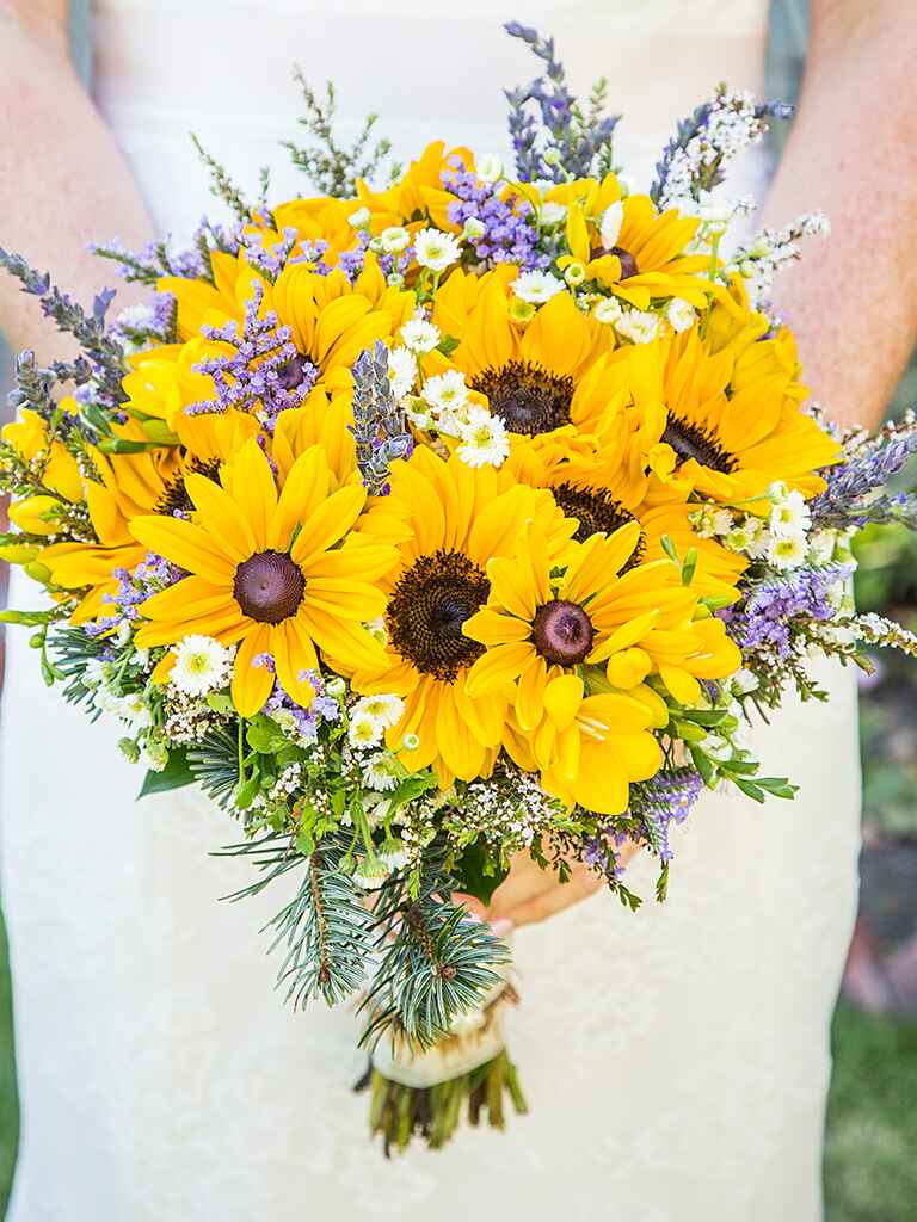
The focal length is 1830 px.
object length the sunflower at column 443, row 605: 11 centimetres
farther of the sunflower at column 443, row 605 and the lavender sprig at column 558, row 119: the lavender sprig
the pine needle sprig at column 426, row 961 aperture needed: 4 centimetres
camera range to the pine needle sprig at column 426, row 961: 66 centimetres
